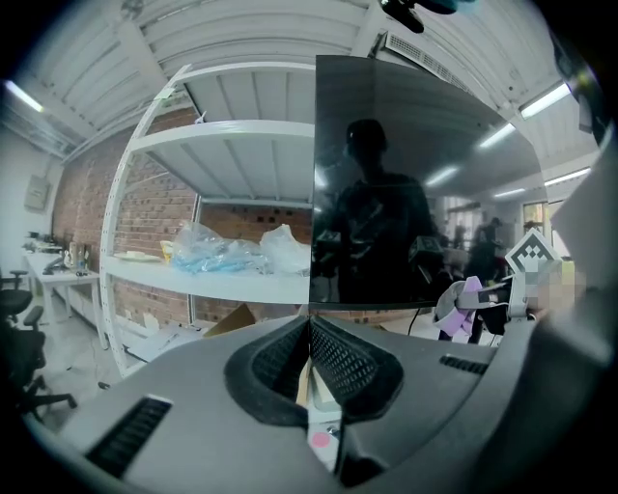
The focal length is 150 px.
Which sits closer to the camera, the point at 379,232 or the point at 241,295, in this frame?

the point at 379,232

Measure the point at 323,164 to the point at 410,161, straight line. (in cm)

~17.9 cm

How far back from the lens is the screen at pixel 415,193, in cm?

~23.9 cm

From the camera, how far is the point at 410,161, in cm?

~23.3 cm

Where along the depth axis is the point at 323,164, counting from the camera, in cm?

~25.5 cm

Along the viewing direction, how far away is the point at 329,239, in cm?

~25.6 cm

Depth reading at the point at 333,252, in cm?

~25.5 cm

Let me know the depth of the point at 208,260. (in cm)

~28.7 cm

